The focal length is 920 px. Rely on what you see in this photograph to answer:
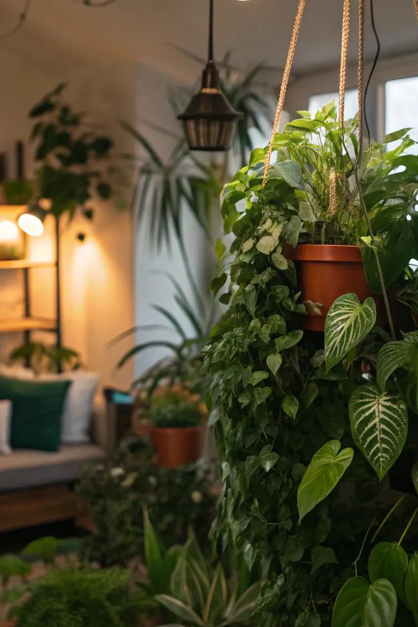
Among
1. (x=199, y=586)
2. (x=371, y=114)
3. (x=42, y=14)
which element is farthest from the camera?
(x=42, y=14)

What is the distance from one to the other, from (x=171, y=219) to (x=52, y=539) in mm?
1998

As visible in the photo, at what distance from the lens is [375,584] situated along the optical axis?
1.72m

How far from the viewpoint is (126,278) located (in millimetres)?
5009

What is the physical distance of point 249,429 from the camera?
195cm

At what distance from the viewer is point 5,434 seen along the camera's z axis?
501 centimetres

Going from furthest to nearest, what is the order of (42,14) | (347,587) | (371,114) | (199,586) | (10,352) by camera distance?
(10,352) → (42,14) → (371,114) → (199,586) → (347,587)

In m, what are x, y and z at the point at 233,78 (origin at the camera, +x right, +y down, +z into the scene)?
(0.11, -1.11, 4.28)

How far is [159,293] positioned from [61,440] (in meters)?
1.01

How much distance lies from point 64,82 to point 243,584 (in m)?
3.46

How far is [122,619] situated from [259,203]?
154 cm

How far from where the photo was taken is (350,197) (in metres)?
1.93

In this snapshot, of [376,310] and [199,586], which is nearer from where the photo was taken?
[376,310]

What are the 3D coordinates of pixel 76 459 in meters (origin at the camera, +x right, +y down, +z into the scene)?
(-0.72, 0.79, 5.02)

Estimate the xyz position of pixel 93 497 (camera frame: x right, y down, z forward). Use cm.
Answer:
(-49, 78, 391)

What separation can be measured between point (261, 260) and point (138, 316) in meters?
3.08

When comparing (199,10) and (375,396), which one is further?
(199,10)

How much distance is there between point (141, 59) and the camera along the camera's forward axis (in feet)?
15.5

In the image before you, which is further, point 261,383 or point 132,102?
point 132,102

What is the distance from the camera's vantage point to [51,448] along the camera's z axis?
16.6ft

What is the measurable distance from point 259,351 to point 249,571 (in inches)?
23.4

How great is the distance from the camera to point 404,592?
5.74ft

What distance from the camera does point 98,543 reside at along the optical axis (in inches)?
145
